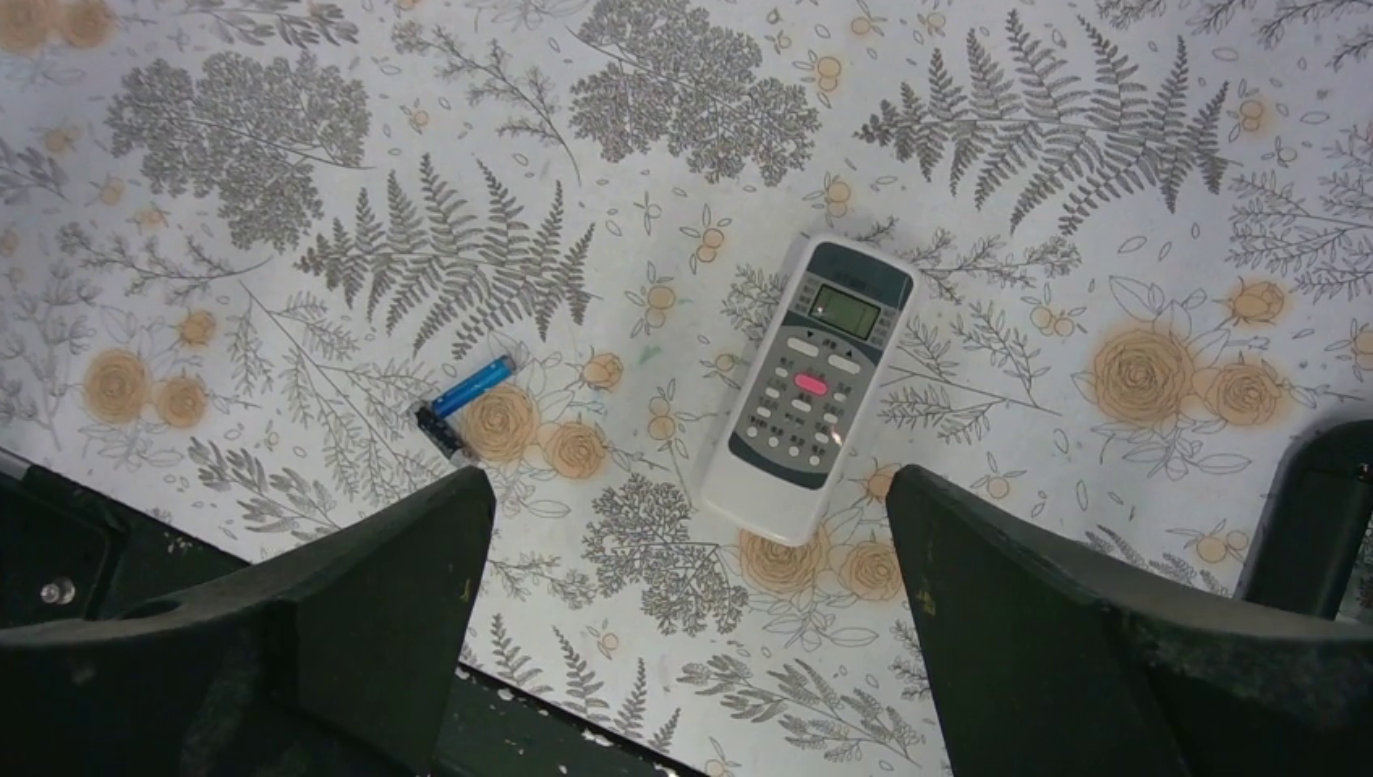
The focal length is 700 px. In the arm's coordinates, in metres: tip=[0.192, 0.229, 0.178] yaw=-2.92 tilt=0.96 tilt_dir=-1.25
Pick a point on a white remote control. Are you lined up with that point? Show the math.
White remote control: pixel (811, 390)
Spot straight below the gripper: (749, 466)
Gap right in the image ≈ 0.027 m
Gap up in the image ≈ 0.033 m
Image right, in the arm's axes = (cos(yaw), sin(yaw)) = (cos(-2.92), sin(-2.92)) = (-0.976, -0.220)
Image up, in the arm's axes = (-sin(yaw), cos(yaw)) = (0.220, -0.976)
Move = gap right × image right + gap up × image up = 0.027 × (-0.976, -0.220) + 0.033 × (0.220, -0.976) = (-0.019, -0.038) m
Goal = tip + move = (0.192, 0.229) + (-0.019, -0.038) = (0.173, 0.191) m
Length of the move = √((-0.019)² + (-0.038)²) = 0.042 m
Lined up (within 0.02 m)? 0.042 ≥ 0.02, so no
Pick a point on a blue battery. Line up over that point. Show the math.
Blue battery: pixel (471, 387)
Spot straight below the gripper: (749, 466)
Gap right in the image ≈ -0.131 m
Gap up in the image ≈ 0.038 m
Image right, in the arm's axes = (cos(yaw), sin(yaw)) = (cos(-2.92), sin(-2.92)) = (-0.976, -0.220)
Image up, in the arm's axes = (-sin(yaw), cos(yaw)) = (0.220, -0.976)
Move = gap right × image right + gap up × image up = -0.131 × (-0.976, -0.220) + 0.038 × (0.220, -0.976) = (0.136, -0.008) m
Goal = tip + move = (0.192, 0.229) + (0.136, -0.008) = (0.328, 0.221) m
Length of the move = √(0.136² + (-0.008)²) = 0.136 m
Already lined up (within 0.02 m)? 0.136 ≥ 0.02, so no
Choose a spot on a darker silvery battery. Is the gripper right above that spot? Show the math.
Darker silvery battery: pixel (436, 428)
Spot straight below the gripper: (749, 466)
Gap right in the image ≈ -0.148 m
Gap up in the image ≈ 0.019 m
Image right, in the arm's axes = (cos(yaw), sin(yaw)) = (cos(-2.92), sin(-2.92)) = (-0.976, -0.220)
Image up, in the arm's axes = (-sin(yaw), cos(yaw)) = (0.220, -0.976)
Move = gap right × image right + gap up × image up = -0.148 × (-0.976, -0.220) + 0.019 × (0.220, -0.976) = (0.149, 0.014) m
Goal = tip + move = (0.192, 0.229) + (0.149, 0.014) = (0.341, 0.243) m
Length of the move = √(0.149² + 0.014²) = 0.150 m
Lined up (within 0.02 m)? 0.150 ≥ 0.02, so no
